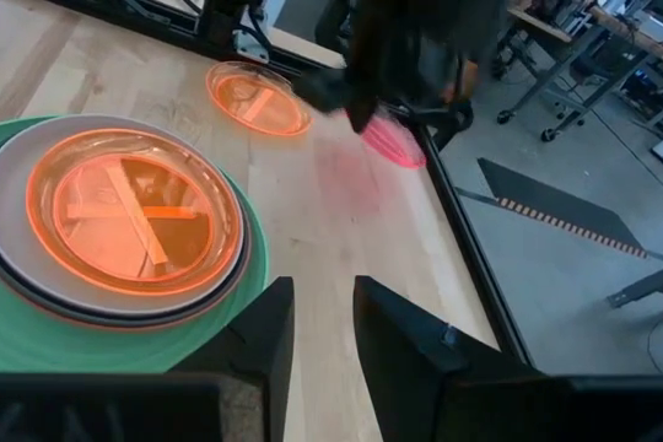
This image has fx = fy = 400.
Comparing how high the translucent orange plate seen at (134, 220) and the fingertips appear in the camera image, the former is higher.
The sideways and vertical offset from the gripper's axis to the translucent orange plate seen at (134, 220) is 4.9 inches left and 1.9 inches down.
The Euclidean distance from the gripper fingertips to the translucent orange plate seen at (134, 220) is 9.2 inches.
